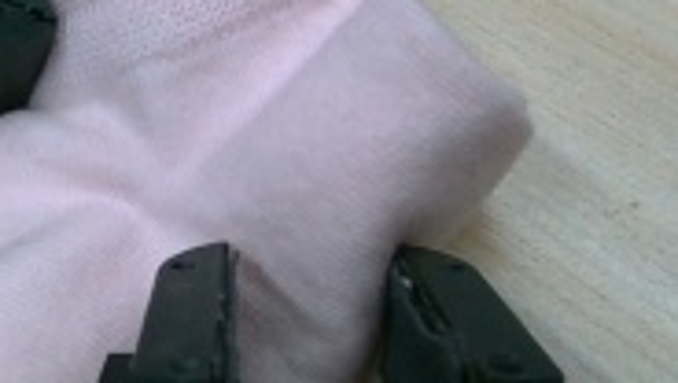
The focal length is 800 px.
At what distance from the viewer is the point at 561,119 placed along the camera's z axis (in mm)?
128

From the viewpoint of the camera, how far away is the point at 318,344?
0.093 metres

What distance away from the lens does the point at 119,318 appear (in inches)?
3.72

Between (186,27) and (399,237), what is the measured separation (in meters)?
0.039

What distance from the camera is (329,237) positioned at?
9.2cm

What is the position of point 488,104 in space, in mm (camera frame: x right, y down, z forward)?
(16, -9, 89)

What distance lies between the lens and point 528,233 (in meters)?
0.120

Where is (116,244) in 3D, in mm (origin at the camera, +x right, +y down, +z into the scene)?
(-28, 7, 98)

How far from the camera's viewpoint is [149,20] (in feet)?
0.374

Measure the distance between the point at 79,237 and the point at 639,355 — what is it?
7.6 cm

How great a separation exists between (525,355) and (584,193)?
2.15 inches

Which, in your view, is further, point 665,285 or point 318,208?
point 665,285

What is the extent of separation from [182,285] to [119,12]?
5.1 cm

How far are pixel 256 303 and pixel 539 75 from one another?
63 mm

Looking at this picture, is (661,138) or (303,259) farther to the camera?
(661,138)

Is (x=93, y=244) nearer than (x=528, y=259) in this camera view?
Yes

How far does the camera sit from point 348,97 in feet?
0.305

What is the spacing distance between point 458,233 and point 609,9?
0.046 meters

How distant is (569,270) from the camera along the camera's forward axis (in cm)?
11.7

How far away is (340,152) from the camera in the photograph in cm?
9.2

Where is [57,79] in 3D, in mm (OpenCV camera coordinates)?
(-42, -17, 117)
